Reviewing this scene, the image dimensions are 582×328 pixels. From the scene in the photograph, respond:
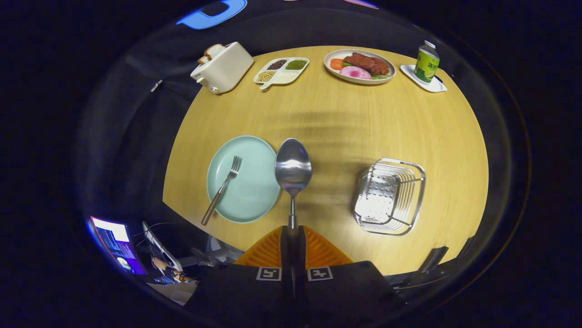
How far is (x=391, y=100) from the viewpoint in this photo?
25.0cm

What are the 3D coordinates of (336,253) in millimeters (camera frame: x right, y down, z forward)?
(30, 68, 86)

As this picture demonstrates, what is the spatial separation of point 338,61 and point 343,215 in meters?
0.456

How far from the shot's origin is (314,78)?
32.5cm

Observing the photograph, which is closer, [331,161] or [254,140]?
[331,161]

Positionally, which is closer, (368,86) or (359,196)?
(359,196)

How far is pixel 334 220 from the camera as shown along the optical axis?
242 mm

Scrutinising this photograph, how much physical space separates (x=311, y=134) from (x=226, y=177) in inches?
8.80

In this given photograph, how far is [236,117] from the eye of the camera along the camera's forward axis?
1.235ft

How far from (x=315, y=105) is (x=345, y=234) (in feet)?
1.009

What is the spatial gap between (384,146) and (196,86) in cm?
112.4

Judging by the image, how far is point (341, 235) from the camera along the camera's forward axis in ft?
0.758

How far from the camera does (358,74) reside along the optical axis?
27.5 cm

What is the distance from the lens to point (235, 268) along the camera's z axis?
0.061 m

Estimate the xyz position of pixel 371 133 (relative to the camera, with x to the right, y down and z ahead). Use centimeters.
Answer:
(14.8, -8.1, 25.4)

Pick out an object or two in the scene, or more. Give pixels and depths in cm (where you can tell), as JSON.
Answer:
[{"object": "wire cutlery holder", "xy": [390, 196]}, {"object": "white toaster", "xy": [223, 67], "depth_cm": 32.0}, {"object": "green carton", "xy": [426, 62]}, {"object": "pale green plate", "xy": [254, 194], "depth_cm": 29.5}, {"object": "metal fork", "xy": [222, 188], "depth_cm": 31.2}, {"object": "metal spoon", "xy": [293, 167], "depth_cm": 14.2}]

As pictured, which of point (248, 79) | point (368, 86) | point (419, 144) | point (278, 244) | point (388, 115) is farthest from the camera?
point (248, 79)

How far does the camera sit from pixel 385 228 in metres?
0.205
